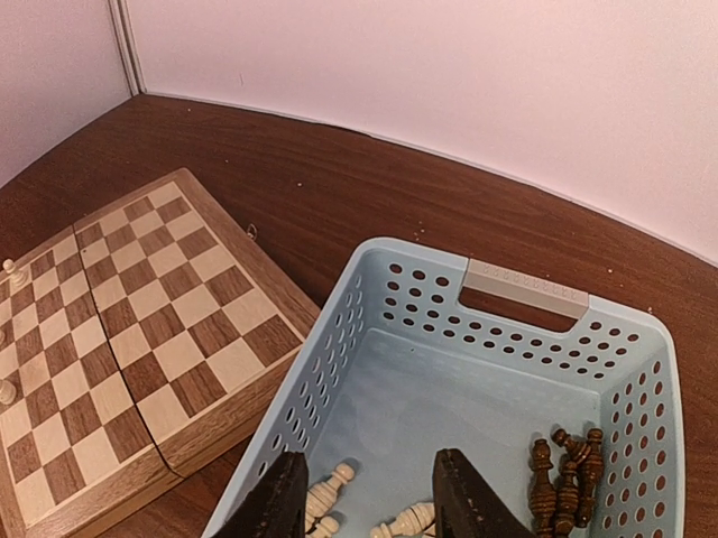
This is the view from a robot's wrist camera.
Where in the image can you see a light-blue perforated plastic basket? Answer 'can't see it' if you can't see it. (x=527, y=294)
